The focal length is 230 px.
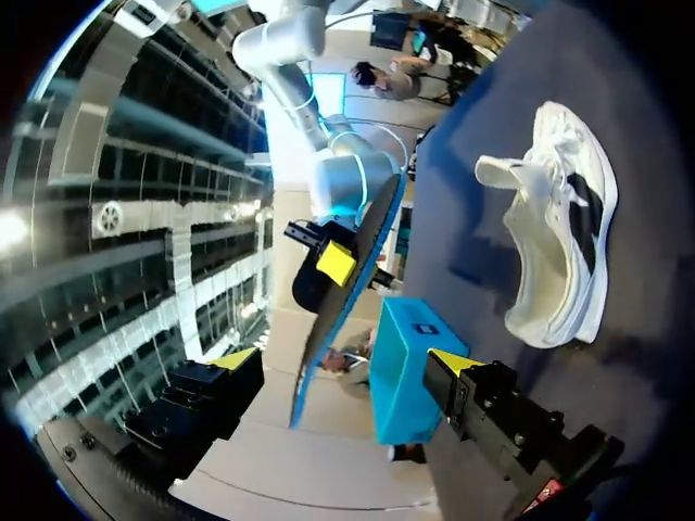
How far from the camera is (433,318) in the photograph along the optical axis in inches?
22.92

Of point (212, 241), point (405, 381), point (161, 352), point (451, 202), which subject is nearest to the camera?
point (405, 381)

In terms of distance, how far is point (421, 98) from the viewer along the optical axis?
1.711 m

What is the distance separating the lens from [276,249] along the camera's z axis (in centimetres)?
254.8

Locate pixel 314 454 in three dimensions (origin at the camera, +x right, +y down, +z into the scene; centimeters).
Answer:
(-24.1, 146.9, 133.6)

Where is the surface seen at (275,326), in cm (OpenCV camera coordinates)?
(-86.9, 74.7, 269.9)

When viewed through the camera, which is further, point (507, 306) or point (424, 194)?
point (424, 194)

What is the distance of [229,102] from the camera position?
152.47 inches

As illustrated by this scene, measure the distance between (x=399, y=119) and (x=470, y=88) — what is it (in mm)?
1784

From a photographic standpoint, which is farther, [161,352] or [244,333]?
[244,333]

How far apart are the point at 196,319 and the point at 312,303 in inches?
217.67

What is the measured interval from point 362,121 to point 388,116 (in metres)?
0.263

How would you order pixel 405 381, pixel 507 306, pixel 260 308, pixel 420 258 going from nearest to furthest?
pixel 507 306 < pixel 405 381 < pixel 420 258 < pixel 260 308

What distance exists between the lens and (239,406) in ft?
0.246

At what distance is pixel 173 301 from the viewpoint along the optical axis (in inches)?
145.79

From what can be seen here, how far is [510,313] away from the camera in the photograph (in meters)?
0.178

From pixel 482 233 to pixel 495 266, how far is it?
8.7cm

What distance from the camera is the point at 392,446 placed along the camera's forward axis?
4.053ft

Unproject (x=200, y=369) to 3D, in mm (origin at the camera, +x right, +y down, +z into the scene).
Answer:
(-55, 39, 68)

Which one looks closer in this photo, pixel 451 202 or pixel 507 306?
pixel 507 306

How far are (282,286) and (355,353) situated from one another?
133.2 cm

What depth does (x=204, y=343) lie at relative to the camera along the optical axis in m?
4.745

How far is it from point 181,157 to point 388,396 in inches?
203.63
